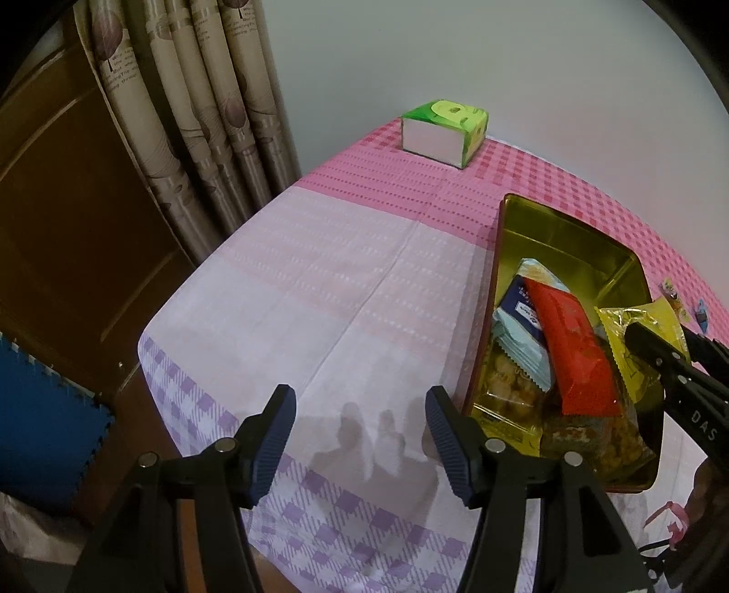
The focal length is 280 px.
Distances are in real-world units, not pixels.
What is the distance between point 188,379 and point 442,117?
415 millimetres

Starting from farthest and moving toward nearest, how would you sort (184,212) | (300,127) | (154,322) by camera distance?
(300,127) > (184,212) > (154,322)

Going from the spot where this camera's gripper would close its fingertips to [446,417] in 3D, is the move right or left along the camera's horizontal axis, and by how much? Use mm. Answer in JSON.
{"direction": "right", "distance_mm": 31}

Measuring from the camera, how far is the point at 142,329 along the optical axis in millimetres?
729

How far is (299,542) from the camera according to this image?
0.133 metres

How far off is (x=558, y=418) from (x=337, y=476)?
147 millimetres

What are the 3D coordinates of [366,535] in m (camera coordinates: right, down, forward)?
(0.004, 0.138, 0.135)

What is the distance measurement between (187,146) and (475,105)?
0.611 meters

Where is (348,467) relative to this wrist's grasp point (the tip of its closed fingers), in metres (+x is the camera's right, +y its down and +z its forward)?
(-0.007, 0.064, 0.031)

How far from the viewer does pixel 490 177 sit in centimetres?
31.8

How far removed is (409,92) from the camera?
0.413 metres

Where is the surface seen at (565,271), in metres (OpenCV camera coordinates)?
(0.214, -0.044, 0.230)

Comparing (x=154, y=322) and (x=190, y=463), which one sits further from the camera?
(x=154, y=322)

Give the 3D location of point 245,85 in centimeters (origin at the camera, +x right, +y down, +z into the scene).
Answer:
(-28.5, -57.2, 48.3)

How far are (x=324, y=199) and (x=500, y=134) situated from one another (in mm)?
360

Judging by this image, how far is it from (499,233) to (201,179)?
0.674 m

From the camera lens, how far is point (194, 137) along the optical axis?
0.459 m

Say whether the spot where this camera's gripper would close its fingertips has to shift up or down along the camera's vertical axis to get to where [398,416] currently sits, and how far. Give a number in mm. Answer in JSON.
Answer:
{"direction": "down", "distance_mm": 34}

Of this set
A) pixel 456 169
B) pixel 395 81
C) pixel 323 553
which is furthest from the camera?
pixel 395 81

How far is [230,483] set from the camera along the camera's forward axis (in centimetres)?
6.0

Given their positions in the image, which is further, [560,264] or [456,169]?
[456,169]

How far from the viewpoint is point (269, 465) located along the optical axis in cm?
7.6

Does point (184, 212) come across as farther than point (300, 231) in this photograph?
Yes

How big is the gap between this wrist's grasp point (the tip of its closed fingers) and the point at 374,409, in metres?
0.060

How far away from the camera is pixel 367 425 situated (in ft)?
0.577

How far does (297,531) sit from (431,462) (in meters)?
0.099

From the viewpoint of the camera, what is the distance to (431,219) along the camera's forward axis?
0.274 metres
